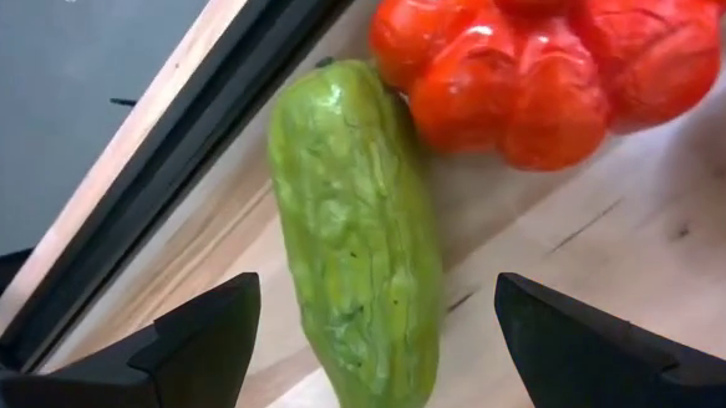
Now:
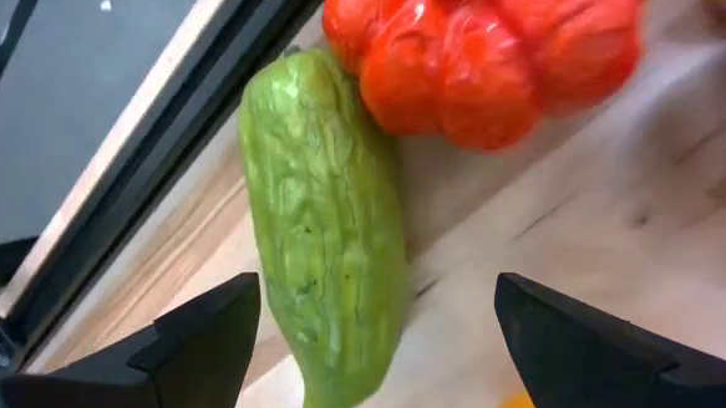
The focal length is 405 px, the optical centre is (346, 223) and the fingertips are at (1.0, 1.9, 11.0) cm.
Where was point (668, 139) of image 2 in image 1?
[712, 151]
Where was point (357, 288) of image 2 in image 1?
[406, 313]
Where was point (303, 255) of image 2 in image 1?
[348, 281]
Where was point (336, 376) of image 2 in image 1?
[382, 402]
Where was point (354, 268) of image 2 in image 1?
[402, 293]
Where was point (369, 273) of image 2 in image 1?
[417, 297]
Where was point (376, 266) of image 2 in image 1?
[424, 290]
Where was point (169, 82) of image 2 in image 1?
[182, 91]
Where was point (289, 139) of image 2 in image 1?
[332, 159]
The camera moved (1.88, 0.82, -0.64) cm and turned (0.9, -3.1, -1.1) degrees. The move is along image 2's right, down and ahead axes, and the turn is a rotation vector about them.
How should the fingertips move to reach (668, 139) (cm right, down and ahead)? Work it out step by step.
Same point in image 1: (712, 151)
Lens distortion: small
With the camera's turn undone = (712, 151) rotated by (-0.9, 3.1, 1.1) degrees = (754, 162)
Shift in x = 754 - 668 = 86 px
Pixels from centre = 754 - 346 = 408 px
Depth = (focal length × move right - pixels from centre × move ahead) / shift = (405 × 1.88 - 408 × (-0.64)) / 86 = (761.4 - (-261.12)) / 86 = 1022.52 / 86 = 11.9 cm
Right of the camera = (x - centre x) × depth / focal length = (668 - 346) × 11.9 / 405 = 9.5 cm
Down from the camera = (y - centre y) × depth / focal length = (139 - 223) × 11.9 / 405 = -2.5 cm
From the fingertips = (right, down, depth) - fingertips = (9.5, -2.5, 11.9) - (1.0, 1.9, 11.0) = (8.5, -4.4, 0.9) cm
Is that point where the fingertips would close? no
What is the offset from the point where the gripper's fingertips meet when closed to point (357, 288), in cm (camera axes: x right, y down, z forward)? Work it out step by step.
Same point in image 1: (406, 313)
Lens distortion: small
With the camera's turn undone = (406, 313) rotated by (-0.9, 3.1, 1.1) degrees = (427, 322)
Shift in x = 427 - 357 = 70 px
Pixels from centre = 427 - 346 = 81 px
Depth = (focal length × move right - pixels from centre × move ahead) / shift = (405 × 1.88 - 81 × (-0.64)) / 70 = (761.4 - (-51.84)) / 70 = 813.24 / 70 = 11.6 cm
Right of the camera = (x - centre x) × depth / focal length = (357 - 346) × 11.6 / 405 = 0.3 cm
Down from the camera = (y - centre y) × depth / focal length = (288 - 223) × 11.6 / 405 = 1.9 cm
From the fingertips = (right, down, depth) - fingertips = (0.3, 1.9, 11.6) - (1.0, 1.9, 11.0) = (-0.7, 0.0, 0.6) cm
Is that point where the fingertips would close? maybe
